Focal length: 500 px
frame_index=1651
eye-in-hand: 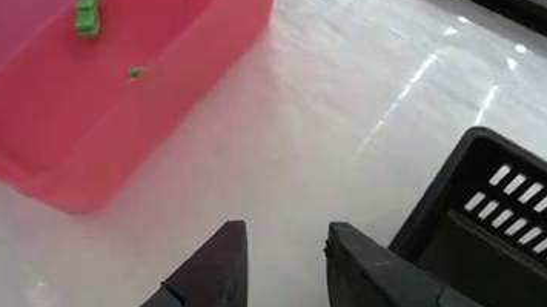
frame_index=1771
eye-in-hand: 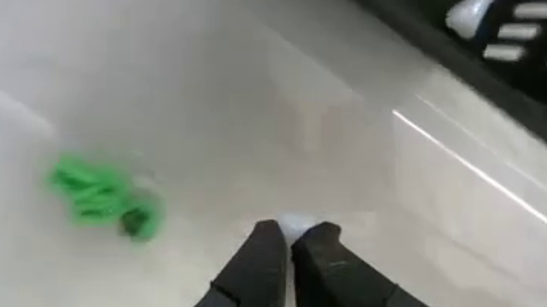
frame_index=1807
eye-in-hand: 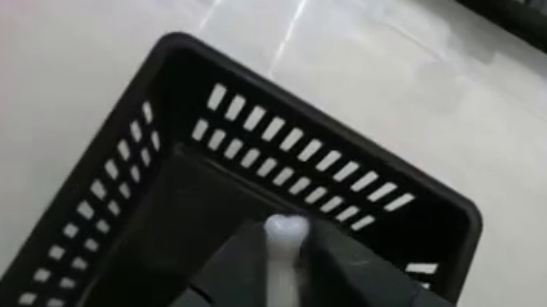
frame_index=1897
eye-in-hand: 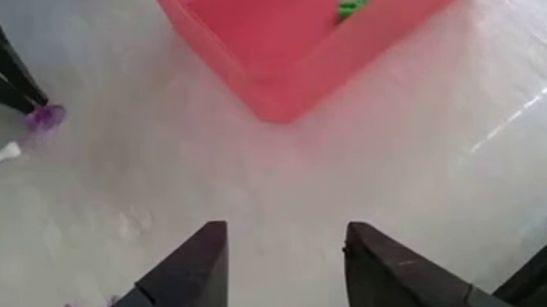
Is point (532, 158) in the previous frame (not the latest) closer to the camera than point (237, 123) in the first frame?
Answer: yes
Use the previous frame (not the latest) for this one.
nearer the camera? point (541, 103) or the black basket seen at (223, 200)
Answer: the black basket seen at (223, 200)
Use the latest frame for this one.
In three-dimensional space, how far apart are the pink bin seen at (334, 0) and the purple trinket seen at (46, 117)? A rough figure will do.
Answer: 18 cm
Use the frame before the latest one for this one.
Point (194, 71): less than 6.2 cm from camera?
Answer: no
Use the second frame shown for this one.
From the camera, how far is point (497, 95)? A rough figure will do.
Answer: 11 cm
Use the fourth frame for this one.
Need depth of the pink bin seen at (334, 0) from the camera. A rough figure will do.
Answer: 31 cm
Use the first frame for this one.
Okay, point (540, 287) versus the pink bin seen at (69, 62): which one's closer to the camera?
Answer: point (540, 287)
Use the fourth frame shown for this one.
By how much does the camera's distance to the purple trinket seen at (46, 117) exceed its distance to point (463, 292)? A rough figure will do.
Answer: 21 cm
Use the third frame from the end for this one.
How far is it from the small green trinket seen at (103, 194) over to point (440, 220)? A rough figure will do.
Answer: 10 cm
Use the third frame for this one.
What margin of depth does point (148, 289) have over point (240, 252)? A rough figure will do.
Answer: 8 cm
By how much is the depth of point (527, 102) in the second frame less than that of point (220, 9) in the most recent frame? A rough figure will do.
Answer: 20 cm
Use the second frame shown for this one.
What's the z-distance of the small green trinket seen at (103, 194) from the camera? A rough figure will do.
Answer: 14 cm
